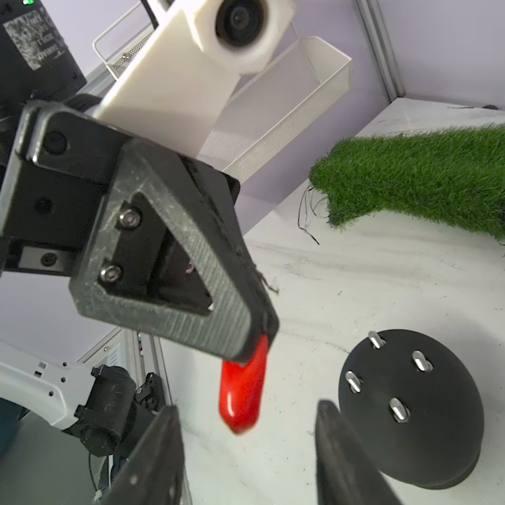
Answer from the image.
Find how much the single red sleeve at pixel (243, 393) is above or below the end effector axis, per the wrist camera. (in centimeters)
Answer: 1.2 centimeters up
